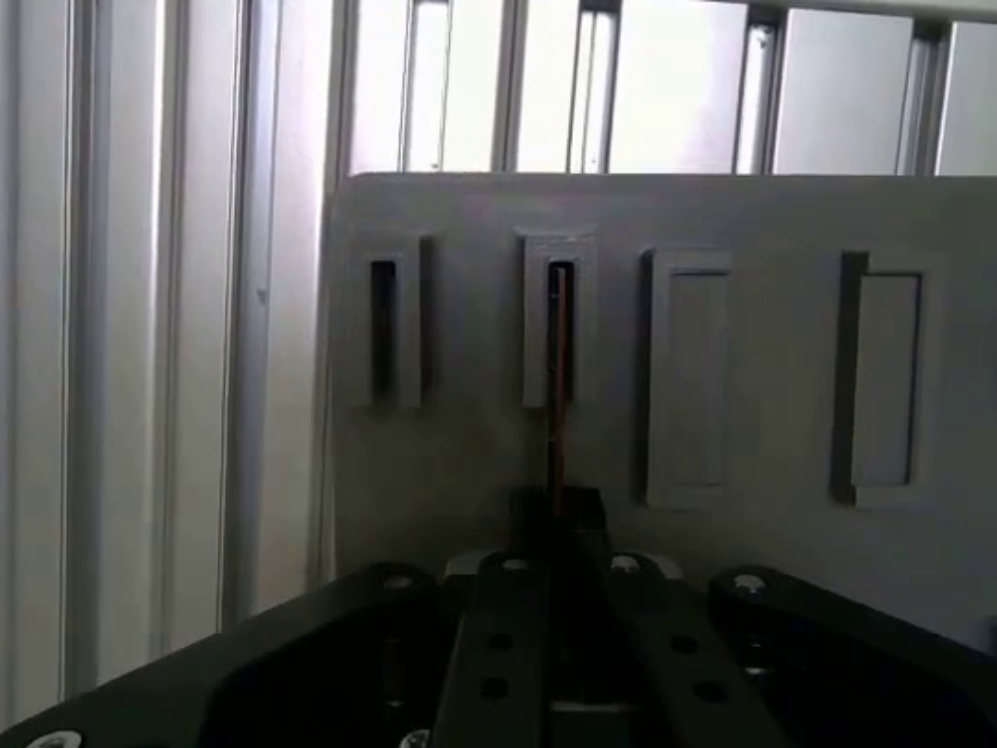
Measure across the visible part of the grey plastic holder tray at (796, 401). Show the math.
Real size ≈ 9.3 cm
Opposite edges: (706, 575), (710, 178)
Size in pixels = √((710 − 706)² + (575 − 178)²) = 397 px
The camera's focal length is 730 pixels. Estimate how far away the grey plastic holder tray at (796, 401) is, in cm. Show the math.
Depth = focal length × real size ÷ size in pixels = 730 × 9.3 ÷ 397 = 17.1 cm
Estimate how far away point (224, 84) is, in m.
0.17
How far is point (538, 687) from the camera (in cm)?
8.3
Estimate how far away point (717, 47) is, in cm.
17.0
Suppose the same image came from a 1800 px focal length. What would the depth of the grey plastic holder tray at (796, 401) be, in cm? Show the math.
Depth = focal length × real size ÷ size in pixels = 1800 × 9.3 ÷ 397 = 42.2 cm
